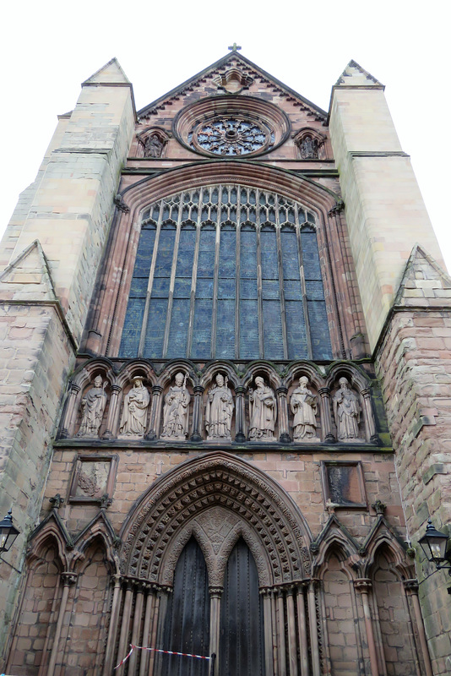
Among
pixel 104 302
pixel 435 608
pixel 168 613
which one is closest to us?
pixel 435 608

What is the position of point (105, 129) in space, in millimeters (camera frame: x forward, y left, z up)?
(12305, 2800, 4878)

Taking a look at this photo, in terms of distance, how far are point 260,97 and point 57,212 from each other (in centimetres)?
873

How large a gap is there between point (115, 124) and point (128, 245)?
3180 millimetres

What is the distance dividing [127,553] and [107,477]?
1.13 metres

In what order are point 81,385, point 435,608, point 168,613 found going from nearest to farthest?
point 435,608 → point 168,613 → point 81,385

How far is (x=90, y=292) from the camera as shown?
1023 cm

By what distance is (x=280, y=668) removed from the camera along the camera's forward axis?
663 centimetres

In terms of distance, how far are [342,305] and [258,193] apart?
4.12 meters

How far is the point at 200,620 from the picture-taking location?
7.36 m

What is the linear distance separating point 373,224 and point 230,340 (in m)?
3.44

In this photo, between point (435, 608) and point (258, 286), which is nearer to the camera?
point (435, 608)

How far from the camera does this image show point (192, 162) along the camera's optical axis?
1318 centimetres

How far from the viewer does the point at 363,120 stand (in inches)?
492

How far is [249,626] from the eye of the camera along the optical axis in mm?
7289

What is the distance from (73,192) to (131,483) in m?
6.05

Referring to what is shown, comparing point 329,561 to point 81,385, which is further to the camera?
point 81,385

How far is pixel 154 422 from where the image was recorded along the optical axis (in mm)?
8289

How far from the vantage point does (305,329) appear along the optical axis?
10.3m

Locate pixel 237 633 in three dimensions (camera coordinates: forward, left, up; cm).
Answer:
(724, -17, -407)

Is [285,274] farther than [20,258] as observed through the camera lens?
Yes

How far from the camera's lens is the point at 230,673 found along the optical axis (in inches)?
274

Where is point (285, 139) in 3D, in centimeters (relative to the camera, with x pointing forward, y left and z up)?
(1430, -164, 542)
